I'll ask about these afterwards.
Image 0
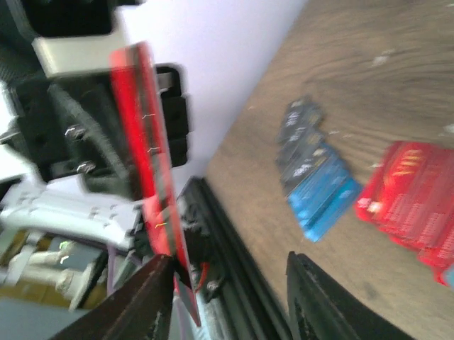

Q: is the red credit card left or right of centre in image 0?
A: Right.
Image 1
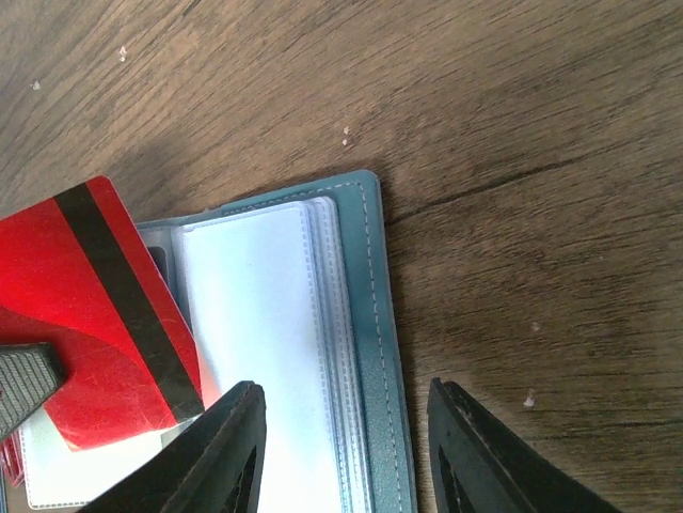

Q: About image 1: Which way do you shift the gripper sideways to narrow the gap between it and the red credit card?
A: Left.
